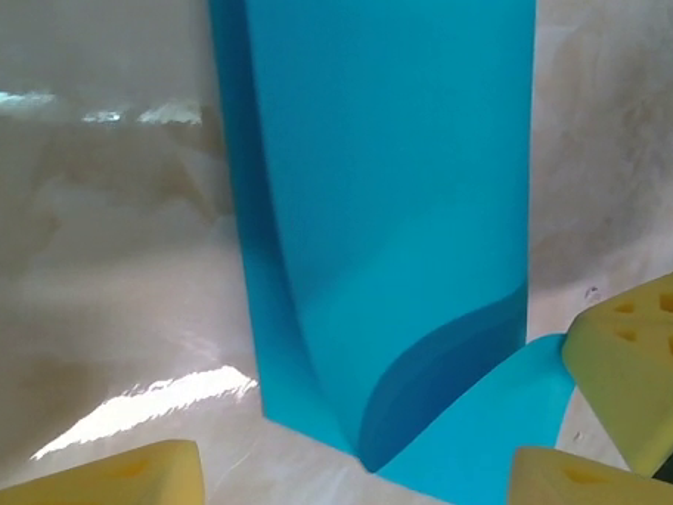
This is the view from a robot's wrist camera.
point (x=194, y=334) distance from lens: 11.0 centimeters
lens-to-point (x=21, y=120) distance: 8.3 centimeters
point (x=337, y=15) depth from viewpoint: 11.1 centimeters
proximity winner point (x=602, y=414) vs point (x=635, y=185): point (x=602, y=414)
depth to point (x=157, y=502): 7.5 centimeters
